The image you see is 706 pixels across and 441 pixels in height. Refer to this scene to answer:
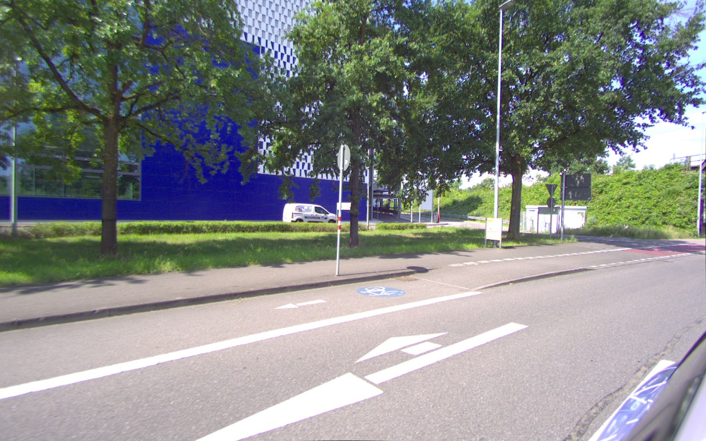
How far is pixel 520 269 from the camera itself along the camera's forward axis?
1008 cm

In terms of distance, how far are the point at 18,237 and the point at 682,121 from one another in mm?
30162

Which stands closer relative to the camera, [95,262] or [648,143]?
[95,262]

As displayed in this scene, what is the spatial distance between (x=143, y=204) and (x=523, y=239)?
28322mm

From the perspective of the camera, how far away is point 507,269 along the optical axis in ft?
32.8

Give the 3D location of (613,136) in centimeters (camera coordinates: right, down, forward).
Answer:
(1376, -399, 1890)

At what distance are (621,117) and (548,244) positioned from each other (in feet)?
28.4

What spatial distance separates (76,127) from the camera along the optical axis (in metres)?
13.0

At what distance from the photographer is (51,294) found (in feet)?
19.6

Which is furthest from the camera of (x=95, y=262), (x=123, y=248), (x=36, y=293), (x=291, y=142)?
(x=291, y=142)

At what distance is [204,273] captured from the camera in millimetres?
8065

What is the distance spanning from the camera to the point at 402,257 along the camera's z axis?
37.7ft

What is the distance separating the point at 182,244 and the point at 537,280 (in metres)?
12.4

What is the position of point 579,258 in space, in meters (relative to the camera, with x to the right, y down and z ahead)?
(8.46, 1.49, 13.36)

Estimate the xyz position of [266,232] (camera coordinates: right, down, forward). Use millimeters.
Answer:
(-4677, 878, 20849)

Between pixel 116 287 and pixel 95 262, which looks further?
pixel 95 262

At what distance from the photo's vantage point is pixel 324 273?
862cm

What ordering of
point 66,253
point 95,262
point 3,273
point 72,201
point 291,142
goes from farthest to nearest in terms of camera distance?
point 72,201 > point 291,142 > point 66,253 > point 95,262 > point 3,273

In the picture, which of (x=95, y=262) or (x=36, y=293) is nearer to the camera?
(x=36, y=293)

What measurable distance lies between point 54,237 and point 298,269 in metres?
12.8

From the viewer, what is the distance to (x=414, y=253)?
12.5 meters

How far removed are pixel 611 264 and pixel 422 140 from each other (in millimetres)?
8865

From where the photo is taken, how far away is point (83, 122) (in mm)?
12078
